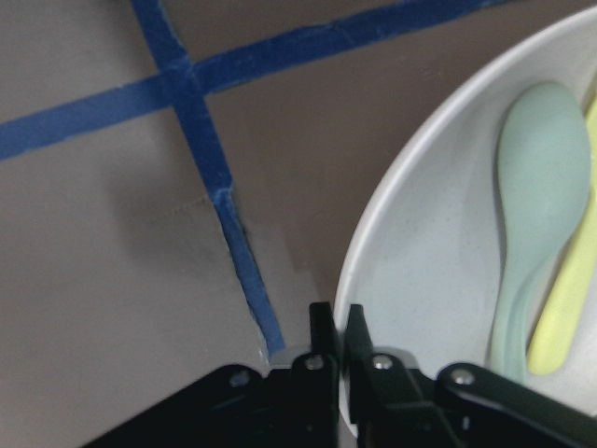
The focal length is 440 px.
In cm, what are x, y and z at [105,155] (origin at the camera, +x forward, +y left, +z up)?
(14.0, 6.4, 2.2)

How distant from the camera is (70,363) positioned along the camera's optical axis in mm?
171

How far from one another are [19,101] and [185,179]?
0.173 feet

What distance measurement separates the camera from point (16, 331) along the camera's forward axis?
0.16 meters

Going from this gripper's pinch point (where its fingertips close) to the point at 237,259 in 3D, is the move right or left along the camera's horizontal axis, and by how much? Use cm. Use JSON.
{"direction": "left", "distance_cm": 3.8}

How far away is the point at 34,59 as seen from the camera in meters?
0.12

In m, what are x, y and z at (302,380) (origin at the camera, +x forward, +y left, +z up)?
(0.103, 0.001, -0.037)

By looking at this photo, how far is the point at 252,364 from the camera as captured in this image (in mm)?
193

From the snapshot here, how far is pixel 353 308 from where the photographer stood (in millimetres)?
146

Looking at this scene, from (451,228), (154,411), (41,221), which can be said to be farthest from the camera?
(451,228)

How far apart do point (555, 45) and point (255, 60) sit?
0.323 ft

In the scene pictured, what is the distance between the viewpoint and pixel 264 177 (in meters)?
0.16

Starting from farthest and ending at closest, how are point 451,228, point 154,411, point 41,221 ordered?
point 451,228
point 41,221
point 154,411

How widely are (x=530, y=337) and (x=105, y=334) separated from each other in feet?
0.61

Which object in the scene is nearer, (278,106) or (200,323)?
(278,106)

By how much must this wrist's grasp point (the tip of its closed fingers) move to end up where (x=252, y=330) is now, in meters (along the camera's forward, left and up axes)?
(0.025, 0.034, -0.007)

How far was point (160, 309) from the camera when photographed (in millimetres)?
170

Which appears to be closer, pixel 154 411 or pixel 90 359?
pixel 154 411

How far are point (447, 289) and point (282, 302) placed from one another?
6.8cm

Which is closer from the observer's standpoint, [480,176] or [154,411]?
[154,411]

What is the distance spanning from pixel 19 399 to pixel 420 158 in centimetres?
18.0

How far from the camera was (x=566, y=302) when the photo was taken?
0.19m

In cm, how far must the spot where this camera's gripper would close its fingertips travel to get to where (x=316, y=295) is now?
2.7

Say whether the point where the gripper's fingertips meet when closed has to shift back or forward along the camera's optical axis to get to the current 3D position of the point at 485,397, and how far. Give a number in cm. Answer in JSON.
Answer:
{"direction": "back", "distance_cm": 6.2}

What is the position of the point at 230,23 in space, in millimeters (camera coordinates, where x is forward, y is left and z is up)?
(132, 23, 60)

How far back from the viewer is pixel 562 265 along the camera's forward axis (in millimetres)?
187
